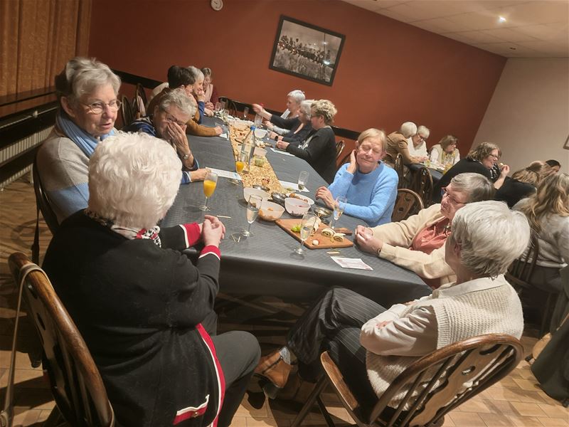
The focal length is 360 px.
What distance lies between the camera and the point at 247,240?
1495mm

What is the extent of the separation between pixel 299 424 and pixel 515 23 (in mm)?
5726

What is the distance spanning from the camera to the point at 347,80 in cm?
676

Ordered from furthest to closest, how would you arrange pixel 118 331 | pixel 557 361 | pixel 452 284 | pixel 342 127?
pixel 342 127, pixel 557 361, pixel 452 284, pixel 118 331

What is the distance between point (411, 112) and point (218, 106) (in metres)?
4.18

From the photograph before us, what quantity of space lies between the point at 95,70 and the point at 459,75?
292 inches

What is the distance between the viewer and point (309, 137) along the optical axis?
4172mm

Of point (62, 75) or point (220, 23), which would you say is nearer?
point (62, 75)

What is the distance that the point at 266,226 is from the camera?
1.69 meters

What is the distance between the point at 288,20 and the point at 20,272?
6357mm

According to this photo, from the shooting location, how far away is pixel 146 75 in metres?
6.12

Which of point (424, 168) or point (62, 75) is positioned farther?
point (424, 168)

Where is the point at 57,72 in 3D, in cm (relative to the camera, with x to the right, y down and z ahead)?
(-276, -171, 441)

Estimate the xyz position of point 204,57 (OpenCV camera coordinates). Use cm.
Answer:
(-136, -265, 617)

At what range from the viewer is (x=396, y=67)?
683 centimetres

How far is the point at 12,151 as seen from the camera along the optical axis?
2979 mm

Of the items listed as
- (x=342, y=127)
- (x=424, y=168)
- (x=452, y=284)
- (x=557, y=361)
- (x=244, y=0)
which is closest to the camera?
(x=452, y=284)

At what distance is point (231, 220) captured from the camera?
1639 mm

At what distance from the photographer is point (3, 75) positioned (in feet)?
10.6

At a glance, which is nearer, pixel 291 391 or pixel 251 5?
pixel 291 391

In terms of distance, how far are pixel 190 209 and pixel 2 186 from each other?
250cm

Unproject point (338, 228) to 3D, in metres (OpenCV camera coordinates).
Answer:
(0.29, 0.08, 1.95)

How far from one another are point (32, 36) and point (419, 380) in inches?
177
